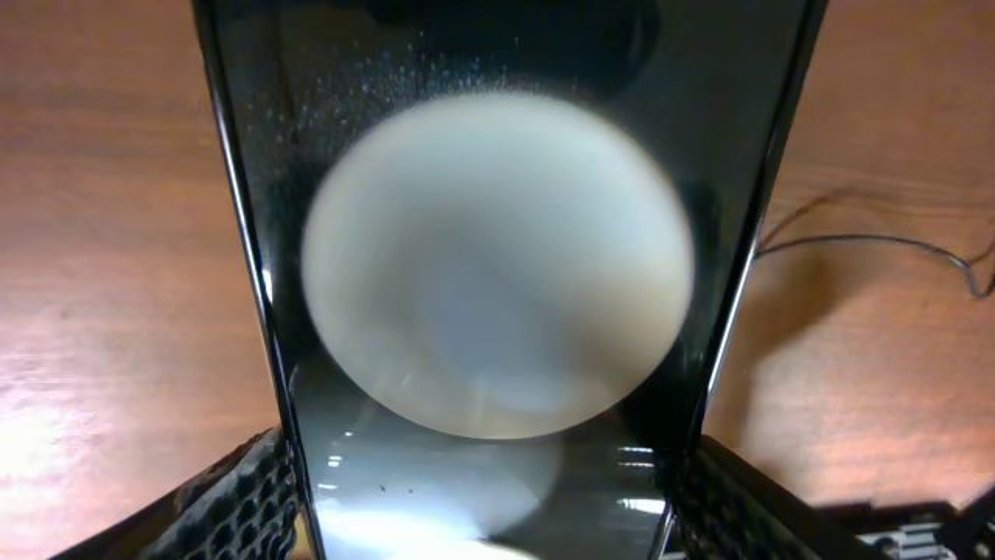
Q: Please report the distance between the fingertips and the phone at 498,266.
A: It's 4.2cm.
